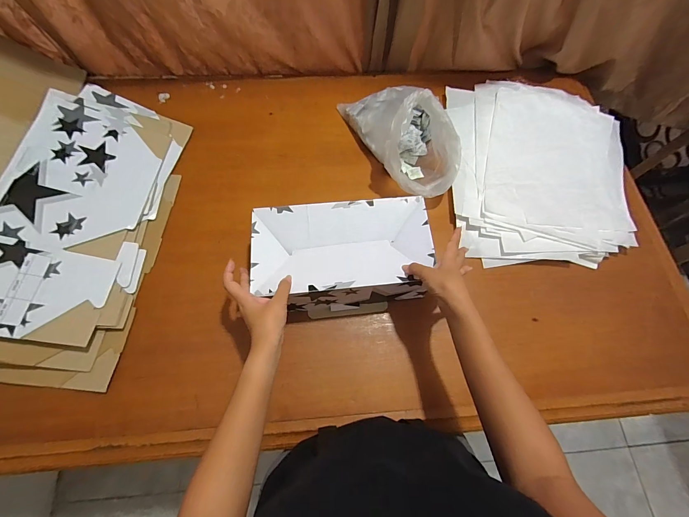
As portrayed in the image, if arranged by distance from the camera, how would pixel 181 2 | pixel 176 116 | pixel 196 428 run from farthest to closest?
pixel 176 116 > pixel 181 2 > pixel 196 428

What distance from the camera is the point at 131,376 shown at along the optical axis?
0.493m

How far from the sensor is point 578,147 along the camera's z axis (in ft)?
2.171

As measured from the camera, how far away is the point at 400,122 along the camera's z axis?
1.740 ft

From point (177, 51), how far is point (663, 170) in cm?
178.5

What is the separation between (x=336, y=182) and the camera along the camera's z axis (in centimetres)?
65.8

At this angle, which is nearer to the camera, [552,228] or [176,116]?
[552,228]

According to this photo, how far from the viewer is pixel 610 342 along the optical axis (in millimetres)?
529

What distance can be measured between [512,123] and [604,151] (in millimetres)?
193

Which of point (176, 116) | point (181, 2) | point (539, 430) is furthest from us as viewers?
point (176, 116)

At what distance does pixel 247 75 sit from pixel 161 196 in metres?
0.364

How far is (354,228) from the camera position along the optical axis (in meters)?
0.516

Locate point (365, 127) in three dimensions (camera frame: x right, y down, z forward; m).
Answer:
(0.043, -0.269, 0.647)

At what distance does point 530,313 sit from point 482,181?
265 millimetres

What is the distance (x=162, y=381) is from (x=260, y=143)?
484mm

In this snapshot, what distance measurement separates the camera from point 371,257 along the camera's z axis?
1.636 ft

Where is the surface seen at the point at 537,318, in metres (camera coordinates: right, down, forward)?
(0.336, 0.105, 0.551)

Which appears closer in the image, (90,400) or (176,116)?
(90,400)

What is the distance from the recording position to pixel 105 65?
2.316 feet

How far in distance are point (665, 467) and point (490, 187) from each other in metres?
1.277

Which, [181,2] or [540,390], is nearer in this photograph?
[540,390]

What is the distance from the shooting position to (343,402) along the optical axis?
0.499m

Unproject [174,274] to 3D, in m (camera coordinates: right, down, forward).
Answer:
(-0.304, 0.029, 0.566)
